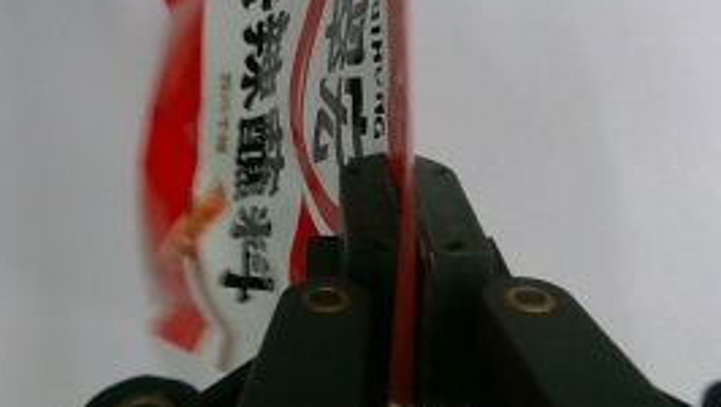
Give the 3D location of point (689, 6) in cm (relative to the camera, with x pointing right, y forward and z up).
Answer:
(17.2, 30.6, 10.3)

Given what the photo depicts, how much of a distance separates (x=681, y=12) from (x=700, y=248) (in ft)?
0.399

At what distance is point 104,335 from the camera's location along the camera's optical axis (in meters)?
0.237

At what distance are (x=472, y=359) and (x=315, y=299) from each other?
0.022 meters

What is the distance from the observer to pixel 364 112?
118 millimetres

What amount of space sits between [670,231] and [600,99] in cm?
7.3

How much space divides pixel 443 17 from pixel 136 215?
0.547 ft

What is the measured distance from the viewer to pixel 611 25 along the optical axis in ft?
0.971

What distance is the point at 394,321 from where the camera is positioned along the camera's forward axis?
0.268 ft

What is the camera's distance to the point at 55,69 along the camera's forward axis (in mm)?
242

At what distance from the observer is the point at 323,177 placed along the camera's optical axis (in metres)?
0.145

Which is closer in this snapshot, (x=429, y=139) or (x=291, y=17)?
(x=291, y=17)

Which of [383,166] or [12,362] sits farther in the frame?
[12,362]

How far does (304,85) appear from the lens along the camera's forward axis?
0.518ft

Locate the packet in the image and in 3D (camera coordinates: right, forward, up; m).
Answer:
(283, 71), at (-0.022, 0.167, 0.038)

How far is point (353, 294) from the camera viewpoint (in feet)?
0.244

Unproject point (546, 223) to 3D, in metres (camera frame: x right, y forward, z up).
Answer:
(0.087, 0.280, -0.009)

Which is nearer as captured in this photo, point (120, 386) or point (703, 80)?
point (120, 386)
